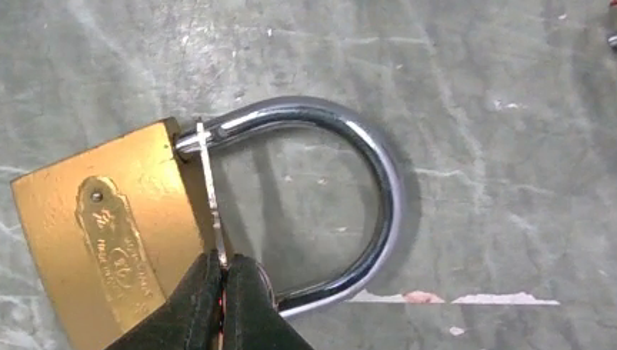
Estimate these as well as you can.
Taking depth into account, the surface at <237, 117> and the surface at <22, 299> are 3.6 in apart.
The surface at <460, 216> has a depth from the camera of 6.4 in.
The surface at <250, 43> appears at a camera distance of 6.5 in.
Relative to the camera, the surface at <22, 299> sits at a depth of 7.4 in.
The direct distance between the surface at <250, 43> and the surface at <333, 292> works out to 2.8 in.
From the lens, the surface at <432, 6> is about 6.2 in away.
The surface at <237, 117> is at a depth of 6.6 in.
